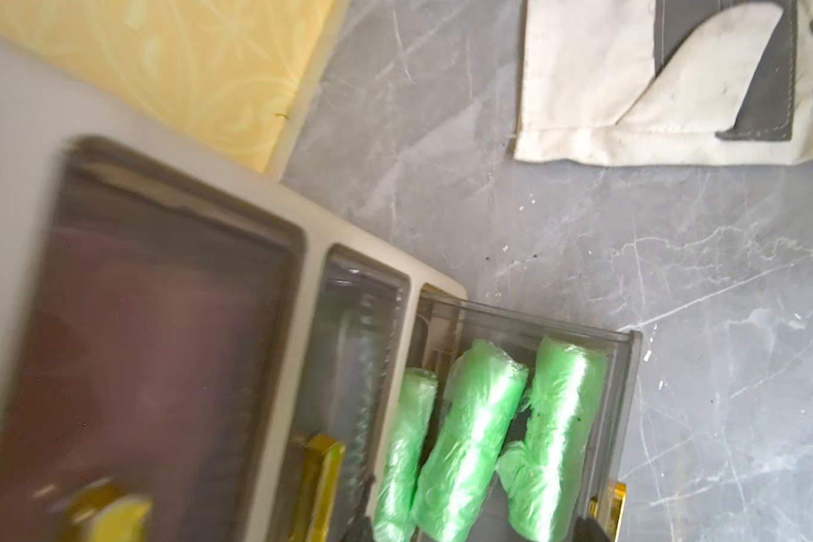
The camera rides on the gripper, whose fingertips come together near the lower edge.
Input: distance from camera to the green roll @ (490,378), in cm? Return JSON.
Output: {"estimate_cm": 22.7}
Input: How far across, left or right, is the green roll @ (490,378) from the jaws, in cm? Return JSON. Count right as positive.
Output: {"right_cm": 1.3}
